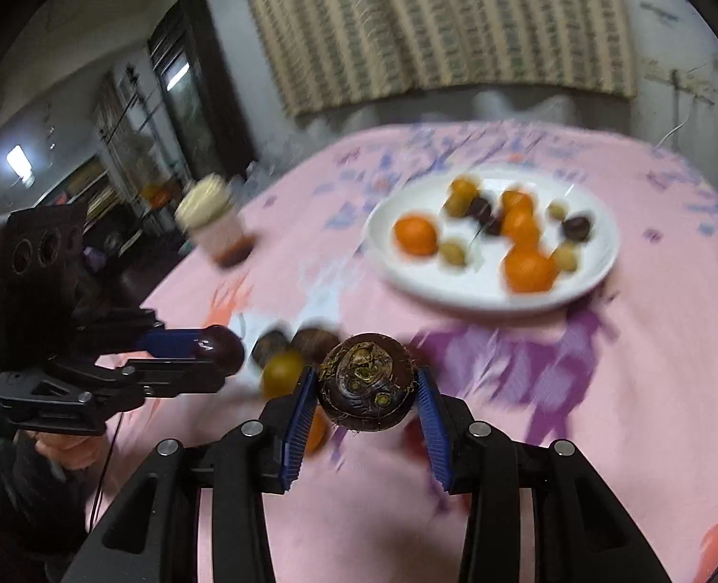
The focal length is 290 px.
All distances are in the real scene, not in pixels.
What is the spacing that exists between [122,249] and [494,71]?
4109 mm

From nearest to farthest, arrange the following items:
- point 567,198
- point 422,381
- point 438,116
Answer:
point 422,381 < point 567,198 < point 438,116

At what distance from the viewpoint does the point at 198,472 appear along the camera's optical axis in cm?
6.1

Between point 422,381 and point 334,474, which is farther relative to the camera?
point 334,474

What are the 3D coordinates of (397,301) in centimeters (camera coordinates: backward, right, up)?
(-25.0, 3.3, -0.8)

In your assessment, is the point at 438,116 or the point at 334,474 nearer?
the point at 334,474

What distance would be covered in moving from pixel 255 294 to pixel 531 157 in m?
0.46

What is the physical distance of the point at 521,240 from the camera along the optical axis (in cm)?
23.4

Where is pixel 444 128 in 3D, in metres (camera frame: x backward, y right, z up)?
(-0.580, 0.194, 0.379)

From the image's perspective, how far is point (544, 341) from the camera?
0.18 meters

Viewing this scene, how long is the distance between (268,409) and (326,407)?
2.9cm

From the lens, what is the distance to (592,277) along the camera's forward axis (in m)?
0.16

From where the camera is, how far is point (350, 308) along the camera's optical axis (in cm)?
26.2

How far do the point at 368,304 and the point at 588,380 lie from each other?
0.623 ft

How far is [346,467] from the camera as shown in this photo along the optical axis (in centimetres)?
15.9

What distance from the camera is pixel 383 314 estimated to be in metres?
0.24

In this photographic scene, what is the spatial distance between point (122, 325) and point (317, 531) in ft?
0.57

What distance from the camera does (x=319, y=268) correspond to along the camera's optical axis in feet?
1.06

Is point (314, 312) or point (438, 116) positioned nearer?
point (314, 312)

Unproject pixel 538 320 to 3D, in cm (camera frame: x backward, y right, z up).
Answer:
(-19.1, 13.5, -2.1)

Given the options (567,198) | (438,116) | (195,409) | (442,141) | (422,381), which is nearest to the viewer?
(422,381)

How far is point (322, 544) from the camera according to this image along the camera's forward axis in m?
0.12

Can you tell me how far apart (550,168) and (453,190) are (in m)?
0.20
